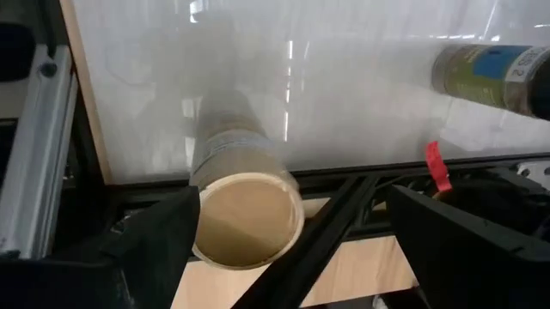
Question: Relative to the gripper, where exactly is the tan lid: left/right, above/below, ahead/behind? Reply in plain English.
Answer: 2.2 centimetres left, 2.7 centimetres down and 2.8 centimetres forward, relative to the hand.

